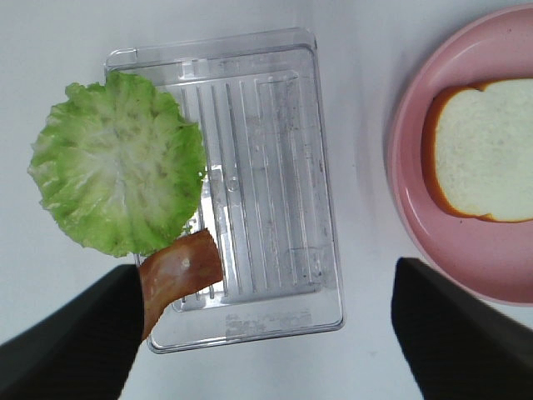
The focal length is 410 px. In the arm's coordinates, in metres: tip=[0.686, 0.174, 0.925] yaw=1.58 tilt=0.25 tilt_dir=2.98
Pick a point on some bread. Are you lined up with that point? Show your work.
Bread: pixel (476, 154)
Spot straight below the gripper: (249, 192)
Error right in the image ≈ 0.157 m
Error up in the image ≈ 0.033 m
Image right, in the arm's axes = (cos(yaw), sin(yaw)) = (cos(1.58), sin(1.58)) = (-0.009, 1.000)
Image up, in the arm's axes = (-sin(yaw), cos(yaw)) = (-1.000, -0.009)
Move = error right * image right + error up * image up = 0.157 * (-0.009, 1.000) + 0.033 * (-1.000, -0.009) = (-0.034, 0.157) m
Goal = tip + move = (0.686, 0.174) + (-0.034, 0.157) = (0.652, 0.331) m
Distance to move = sqrt((-0.034)^2 + 0.157^2) = 0.161 m
Lined up (within 0.02 m)? 0.161 >= 0.02, so no
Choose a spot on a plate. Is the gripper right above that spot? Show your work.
Plate: pixel (485, 256)
Spot straight below the gripper: (249, 192)
Error right in the image ≈ 0.182 m
Error up in the image ≈ -0.047 m
Image right, in the arm's axes = (cos(yaw), sin(yaw)) = (cos(1.58), sin(1.58)) = (-0.009, 1.000)
Image up, in the arm's axes = (-sin(yaw), cos(yaw)) = (-1.000, -0.009)
Move = error right * image right + error up * image up = 0.182 * (-0.009, 1.000) + (-0.047) * (-1.000, -0.009) = (0.045, 0.182) m
Goal = tip + move = (0.686, 0.174) + (0.045, 0.182) = (0.731, 0.356) m
Distance to move = sqrt(0.045^2 + 0.182^2) = 0.187 m
Lined up (within 0.02 m)? 0.187 >= 0.02, so no
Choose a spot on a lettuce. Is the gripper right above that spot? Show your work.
Lettuce: pixel (117, 168)
Spot straight below the gripper: (249, 192)
Error right in the image ≈ -0.083 m
Error up in the image ≈ 0.022 m
Image right, in the arm's axes = (cos(yaw), sin(yaw)) = (cos(1.58), sin(1.58)) = (-0.009, 1.000)
Image up, in the arm's axes = (-sin(yaw), cos(yaw)) = (-1.000, -0.009)
Move = error right * image right + error up * image up = -0.083 * (-0.009, 1.000) + 0.022 * (-1.000, -0.009) = (-0.021, -0.083) m
Goal = tip + move = (0.686, 0.174) + (-0.021, -0.083) = (0.665, 0.091) m
Distance to move = sqrt((-0.021)^2 + (-0.083)^2) = 0.086 m
Lined up (within 0.02 m)? 0.086 >= 0.02, so no
